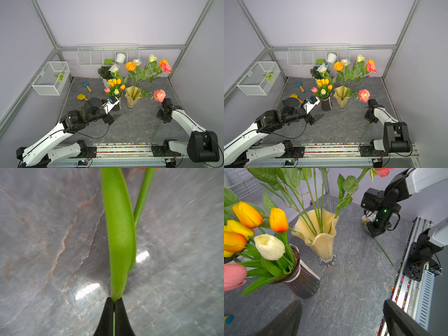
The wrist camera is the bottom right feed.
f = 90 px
Q: For this image, determine the depth of the dark purple vase at pixel (x=303, y=284). (in meters) Roughly is fine.
A: 0.32 metres
Q: Do you think pixel (x=344, y=283) or pixel (x=371, y=205) is closer to the camera?
A: pixel (x=371, y=205)
Q: From the camera's point of view, is the pale yellow vase at pixel (x=322, y=246) more than 0.63 metres away? True or false?
A: false
Q: How far is the dark purple vase at pixel (x=303, y=284) from the pale yellow vase at pixel (x=322, y=246) (meters)? Roughly is fine.
A: 0.13 metres
Q: Can you tell me whether pixel (x=378, y=257) or pixel (x=414, y=299) is closer to the camera?
A: pixel (x=414, y=299)
Q: I'd like the distance from the camera to pixel (x=323, y=294). (in meters) Roughly is fine.
A: 0.40 metres
Q: Is pixel (x=328, y=290) in excess of 0.8 metres from the lens? True or false?
A: false
